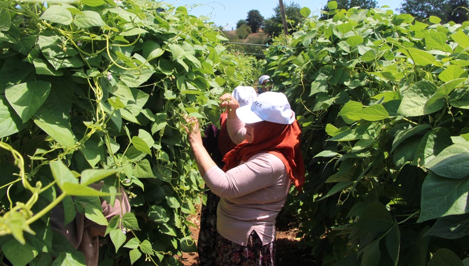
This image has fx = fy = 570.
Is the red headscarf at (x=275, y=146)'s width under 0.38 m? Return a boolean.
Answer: True
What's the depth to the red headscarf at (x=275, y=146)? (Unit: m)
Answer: 2.35 m
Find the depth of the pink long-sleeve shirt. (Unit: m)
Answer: 2.36 m
